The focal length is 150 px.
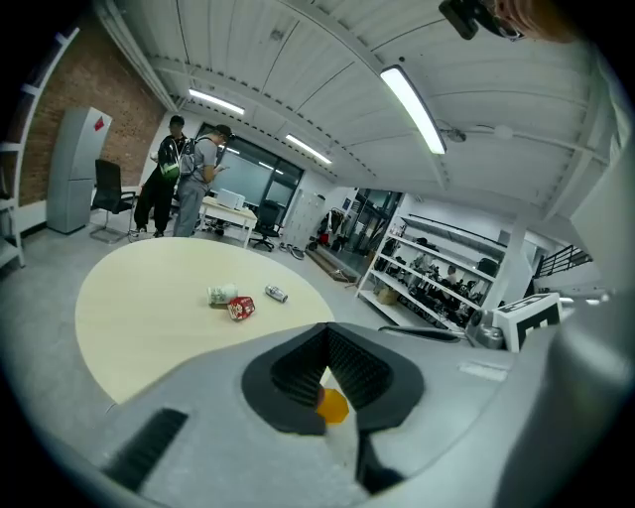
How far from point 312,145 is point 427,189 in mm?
2966

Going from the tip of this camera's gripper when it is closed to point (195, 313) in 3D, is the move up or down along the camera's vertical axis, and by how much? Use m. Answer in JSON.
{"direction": "down", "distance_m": 0.125}

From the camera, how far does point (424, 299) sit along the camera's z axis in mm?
2038

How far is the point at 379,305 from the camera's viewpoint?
2.58 metres

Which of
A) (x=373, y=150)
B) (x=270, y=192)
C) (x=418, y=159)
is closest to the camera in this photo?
(x=418, y=159)

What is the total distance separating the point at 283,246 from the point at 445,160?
408.1 cm

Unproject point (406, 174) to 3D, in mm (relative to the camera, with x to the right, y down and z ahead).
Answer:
(1807, -1709, 2831)

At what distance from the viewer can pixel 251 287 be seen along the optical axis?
0.60 meters

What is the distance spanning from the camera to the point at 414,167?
2.44 m

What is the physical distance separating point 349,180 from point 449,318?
4.57 metres

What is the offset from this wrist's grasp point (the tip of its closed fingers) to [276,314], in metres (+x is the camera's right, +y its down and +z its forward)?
(-0.183, 0.177, 0.411)

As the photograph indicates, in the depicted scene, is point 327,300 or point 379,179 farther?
point 379,179

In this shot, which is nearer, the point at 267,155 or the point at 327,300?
the point at 327,300

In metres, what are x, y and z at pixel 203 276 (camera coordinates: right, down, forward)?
(-0.478, 0.097, 0.505)

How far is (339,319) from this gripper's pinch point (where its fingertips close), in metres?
2.06

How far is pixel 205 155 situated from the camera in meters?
1.25

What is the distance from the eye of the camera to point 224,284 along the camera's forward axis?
0.53 m

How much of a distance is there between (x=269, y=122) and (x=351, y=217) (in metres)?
4.51

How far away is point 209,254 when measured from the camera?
0.67 metres

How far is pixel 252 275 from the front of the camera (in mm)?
698

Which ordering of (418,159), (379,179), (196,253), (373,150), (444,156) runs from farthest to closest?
(379,179) → (373,150) → (418,159) → (444,156) → (196,253)

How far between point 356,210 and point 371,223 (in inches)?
40.67

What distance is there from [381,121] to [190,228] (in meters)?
2.98

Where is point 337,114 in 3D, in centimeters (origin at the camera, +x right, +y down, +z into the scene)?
(23.2, -224.5, 193.5)

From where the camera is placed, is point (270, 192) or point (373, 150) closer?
point (373, 150)

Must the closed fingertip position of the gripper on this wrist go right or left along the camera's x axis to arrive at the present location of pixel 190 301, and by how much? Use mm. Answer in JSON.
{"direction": "left", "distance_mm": 424}

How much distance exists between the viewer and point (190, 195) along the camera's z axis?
4.372 ft
